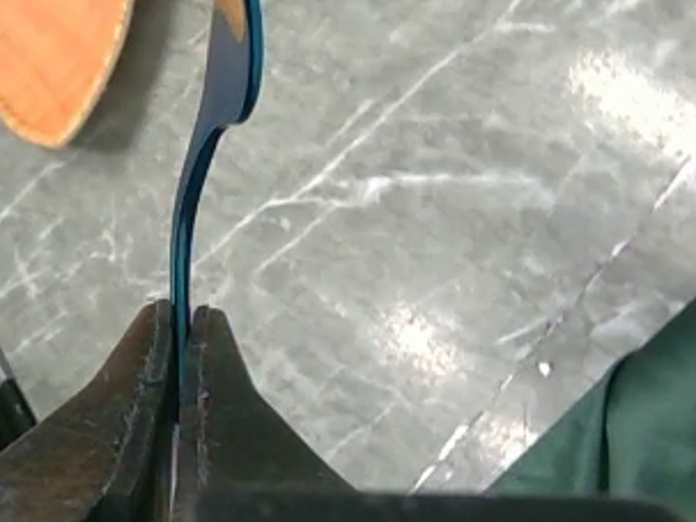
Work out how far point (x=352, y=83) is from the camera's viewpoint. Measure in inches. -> 18.3 inches from the camera.
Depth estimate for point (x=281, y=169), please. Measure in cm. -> The camera is 48.4 centimetres from point (x=281, y=169).
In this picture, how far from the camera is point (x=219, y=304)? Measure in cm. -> The camera is 49.3 centimetres from point (x=219, y=304).
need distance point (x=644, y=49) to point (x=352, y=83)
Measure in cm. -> I get 14.4 centimetres.
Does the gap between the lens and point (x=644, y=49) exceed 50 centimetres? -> no
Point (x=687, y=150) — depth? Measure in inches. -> Point (x=687, y=150) sits about 14.4 inches away.
